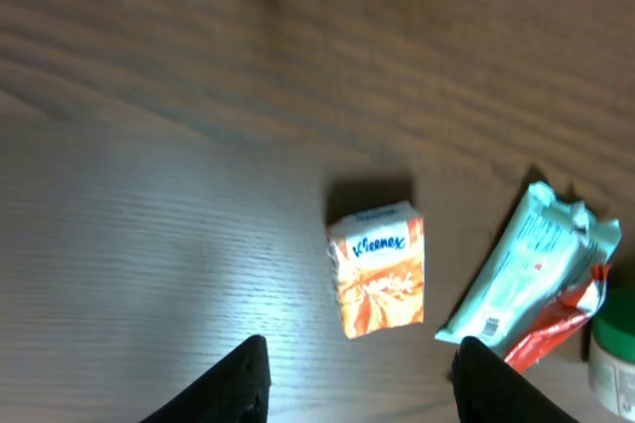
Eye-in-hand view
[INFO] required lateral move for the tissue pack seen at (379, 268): right
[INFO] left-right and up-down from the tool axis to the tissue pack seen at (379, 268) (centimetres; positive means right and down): (+1, +5)
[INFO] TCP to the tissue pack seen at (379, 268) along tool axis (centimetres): 11
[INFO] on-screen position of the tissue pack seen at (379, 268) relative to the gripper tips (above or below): above
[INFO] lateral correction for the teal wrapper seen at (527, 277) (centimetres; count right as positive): +11
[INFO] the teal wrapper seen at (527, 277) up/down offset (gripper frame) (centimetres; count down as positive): +8
